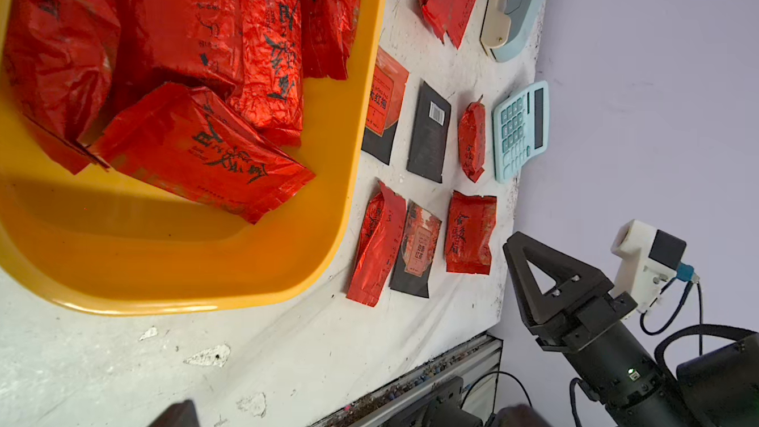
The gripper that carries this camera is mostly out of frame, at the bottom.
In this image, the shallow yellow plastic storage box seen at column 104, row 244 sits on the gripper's left.
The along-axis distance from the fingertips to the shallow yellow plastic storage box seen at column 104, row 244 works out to 0.091 metres.
